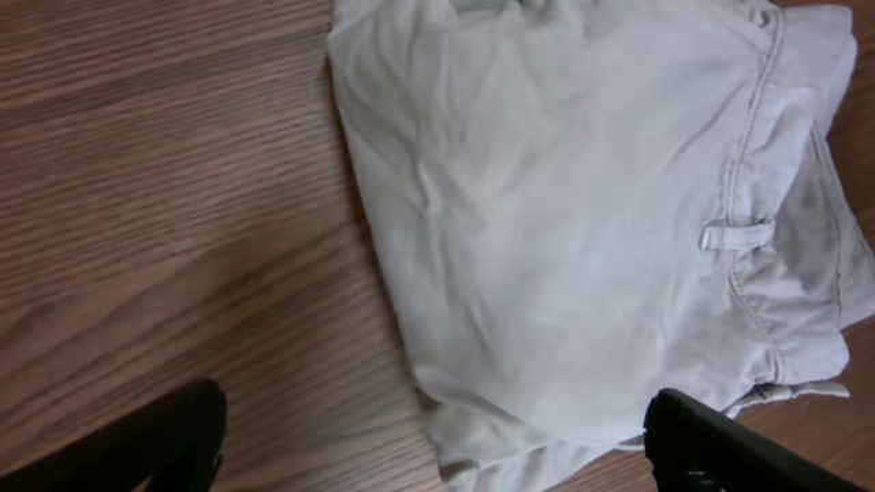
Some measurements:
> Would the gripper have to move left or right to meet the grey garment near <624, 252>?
right
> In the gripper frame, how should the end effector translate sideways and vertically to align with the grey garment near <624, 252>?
right by 9.0 centimetres / down by 2.5 centimetres
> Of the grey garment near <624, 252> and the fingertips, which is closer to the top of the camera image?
the grey garment near <624, 252>
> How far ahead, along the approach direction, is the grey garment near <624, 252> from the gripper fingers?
approx. 12.3 centimetres
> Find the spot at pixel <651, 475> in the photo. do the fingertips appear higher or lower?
higher
